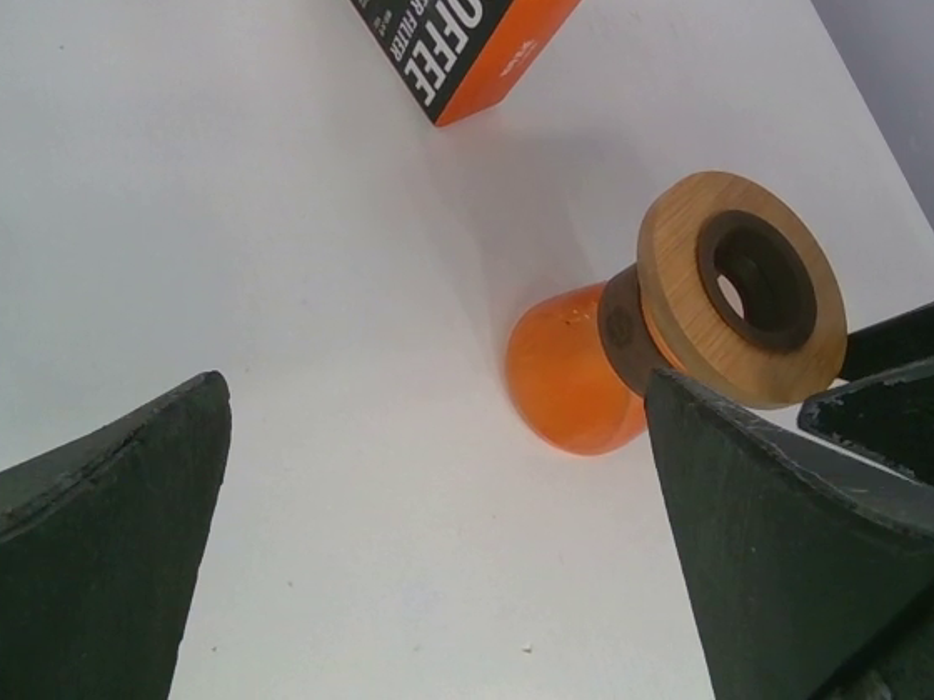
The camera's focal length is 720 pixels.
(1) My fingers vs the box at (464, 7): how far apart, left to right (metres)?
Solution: right by 0.012 meters
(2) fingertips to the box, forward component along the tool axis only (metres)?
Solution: 0.260 meters
